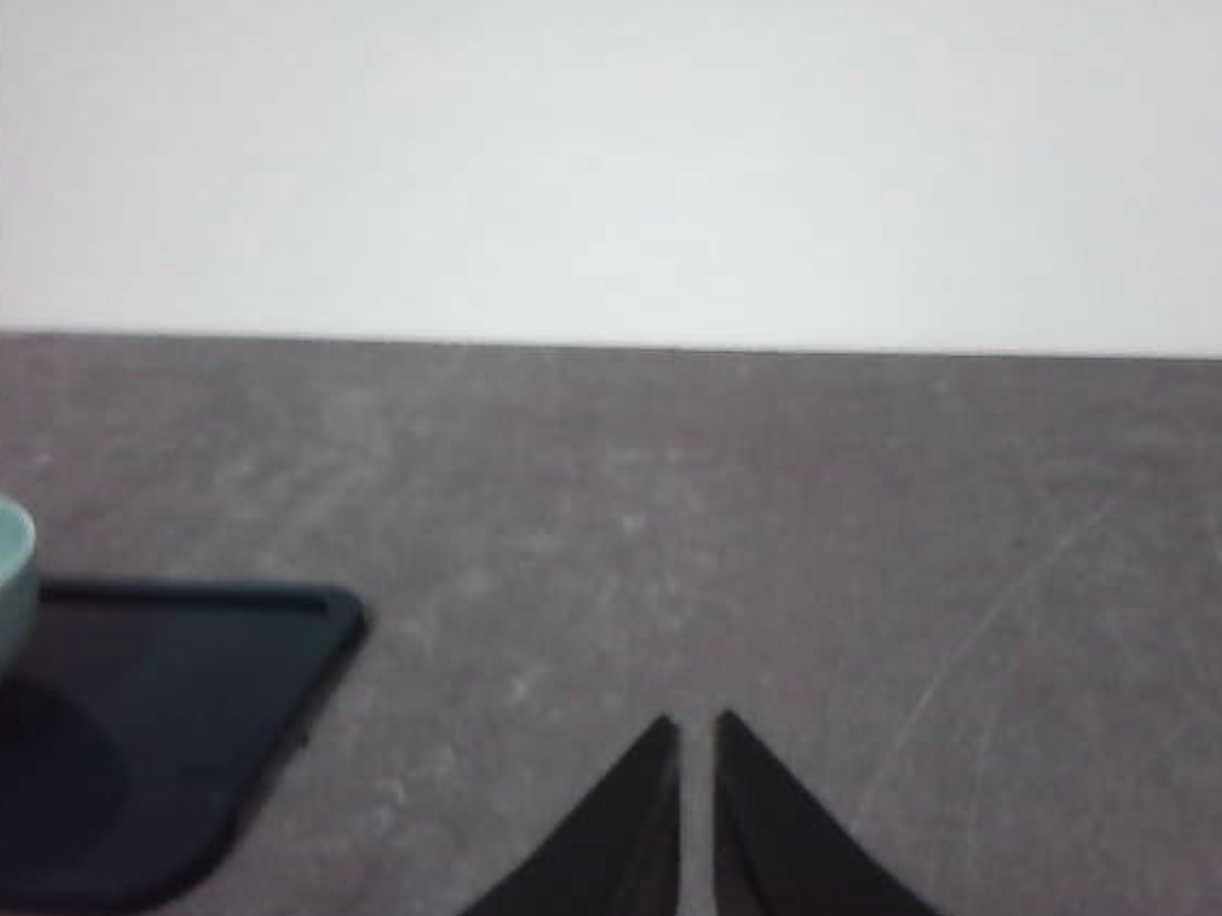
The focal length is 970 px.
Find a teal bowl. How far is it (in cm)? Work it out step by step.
Position in the image: (11, 537)
Opposite edges: (11, 501), (11, 662)
Size in pixels = 662 - 501 = 161 px
True size ~ 6.0 cm
Distance from the camera = focal length * true size / size in pixels = 970 * 6.0 / 161 = 36.1 cm
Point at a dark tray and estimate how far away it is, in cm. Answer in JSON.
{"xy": [145, 712], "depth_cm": 35.0}
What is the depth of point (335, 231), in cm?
72.8
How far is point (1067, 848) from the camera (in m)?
0.306
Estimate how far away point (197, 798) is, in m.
0.311
